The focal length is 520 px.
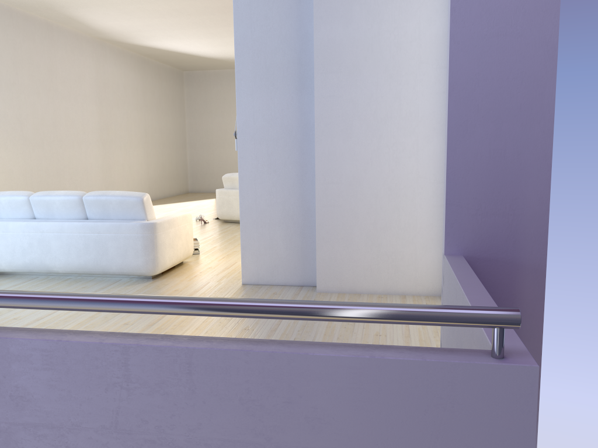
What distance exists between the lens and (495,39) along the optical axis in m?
2.03

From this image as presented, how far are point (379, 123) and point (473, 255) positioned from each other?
7.36ft

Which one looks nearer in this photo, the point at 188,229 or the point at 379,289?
the point at 379,289

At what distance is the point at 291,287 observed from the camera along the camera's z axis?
4.65 meters

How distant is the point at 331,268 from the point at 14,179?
639 cm

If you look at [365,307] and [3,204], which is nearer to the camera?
[365,307]

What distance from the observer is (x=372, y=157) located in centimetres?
424

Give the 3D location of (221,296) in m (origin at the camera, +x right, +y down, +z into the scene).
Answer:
(-0.66, 0.62, 4.40)

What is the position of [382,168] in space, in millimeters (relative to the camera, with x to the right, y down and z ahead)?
(686, -456, 4237)

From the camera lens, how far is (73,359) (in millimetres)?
1250

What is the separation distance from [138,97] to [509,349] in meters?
12.6

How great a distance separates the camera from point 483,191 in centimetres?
212

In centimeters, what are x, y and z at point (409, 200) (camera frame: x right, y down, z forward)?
(91, -19, 424)

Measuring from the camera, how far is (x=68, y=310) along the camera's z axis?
1256mm

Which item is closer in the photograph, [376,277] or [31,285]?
[376,277]

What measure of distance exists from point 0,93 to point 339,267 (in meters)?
6.64

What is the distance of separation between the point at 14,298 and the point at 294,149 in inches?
135

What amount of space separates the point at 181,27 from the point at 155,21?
2.00ft

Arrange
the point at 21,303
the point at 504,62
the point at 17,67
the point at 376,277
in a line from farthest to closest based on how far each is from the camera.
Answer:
the point at 17,67 → the point at 376,277 → the point at 504,62 → the point at 21,303

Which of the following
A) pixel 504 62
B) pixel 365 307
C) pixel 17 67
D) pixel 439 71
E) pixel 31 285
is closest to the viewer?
pixel 365 307

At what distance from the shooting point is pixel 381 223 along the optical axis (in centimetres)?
430

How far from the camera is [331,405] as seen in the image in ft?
3.78

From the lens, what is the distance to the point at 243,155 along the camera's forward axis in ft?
15.2
